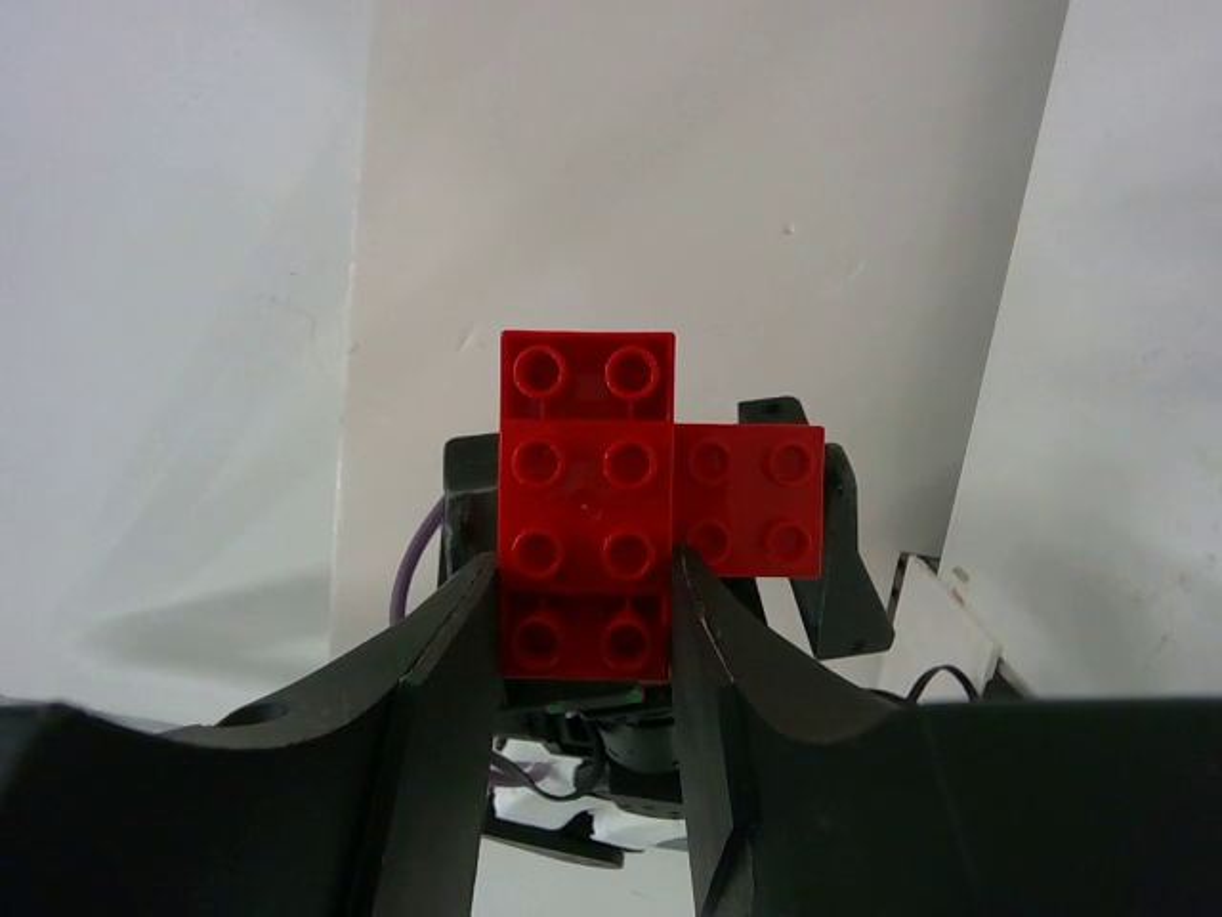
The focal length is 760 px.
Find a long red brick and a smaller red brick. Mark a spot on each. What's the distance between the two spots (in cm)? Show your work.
Long red brick: pixel (587, 505), depth ≈ 13.1 cm
Smaller red brick: pixel (749, 501), depth ≈ 14.5 cm
Gap across the image ≈ 3.1 cm
Depth gap = 14.5 − 13.1 = 1.4 cm
Total distance = √(gap across the image² + depth gap²) = √(3.1² + 1.4²) = 3.4 cm
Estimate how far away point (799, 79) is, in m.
0.629
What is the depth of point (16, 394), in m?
0.716
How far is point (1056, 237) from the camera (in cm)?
51.8
